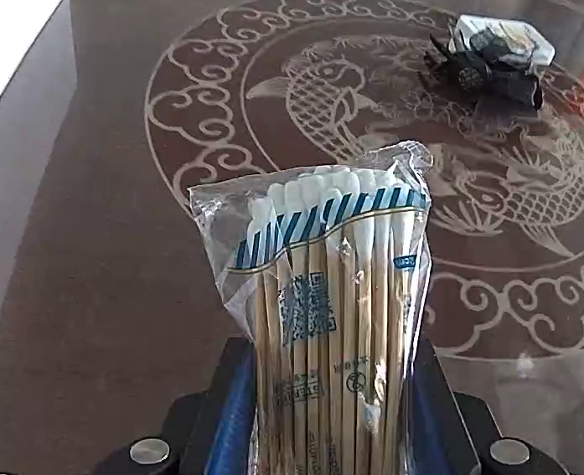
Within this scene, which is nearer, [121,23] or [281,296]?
[281,296]

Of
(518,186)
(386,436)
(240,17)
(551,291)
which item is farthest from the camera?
(240,17)

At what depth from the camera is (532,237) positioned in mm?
256

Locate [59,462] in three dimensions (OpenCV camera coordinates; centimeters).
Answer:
(-8.2, 7.9, 15.6)

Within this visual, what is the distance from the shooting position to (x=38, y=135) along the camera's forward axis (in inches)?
9.71

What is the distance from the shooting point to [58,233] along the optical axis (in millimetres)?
213

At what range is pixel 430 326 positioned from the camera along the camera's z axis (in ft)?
0.70

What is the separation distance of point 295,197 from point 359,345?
42 millimetres

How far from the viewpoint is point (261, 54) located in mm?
319

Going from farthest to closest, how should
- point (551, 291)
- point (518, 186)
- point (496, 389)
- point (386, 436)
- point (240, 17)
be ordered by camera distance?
1. point (240, 17)
2. point (518, 186)
3. point (551, 291)
4. point (496, 389)
5. point (386, 436)

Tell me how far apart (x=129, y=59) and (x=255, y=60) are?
0.263ft

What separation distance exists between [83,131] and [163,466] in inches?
8.60

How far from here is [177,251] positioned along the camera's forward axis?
21.8 cm

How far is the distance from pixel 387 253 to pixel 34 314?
0.14 metres

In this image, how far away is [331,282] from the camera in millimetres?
126

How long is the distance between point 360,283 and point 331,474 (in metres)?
0.05

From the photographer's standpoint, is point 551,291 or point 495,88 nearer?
point 551,291

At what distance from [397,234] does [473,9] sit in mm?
396

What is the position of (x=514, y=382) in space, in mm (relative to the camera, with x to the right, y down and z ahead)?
(94, 63, 201)

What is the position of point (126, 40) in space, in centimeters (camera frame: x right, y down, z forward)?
(-11.0, -12.8, 31.0)

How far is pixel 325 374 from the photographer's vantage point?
0.389 feet

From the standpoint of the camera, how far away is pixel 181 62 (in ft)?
0.99

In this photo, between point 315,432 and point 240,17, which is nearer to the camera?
point 315,432
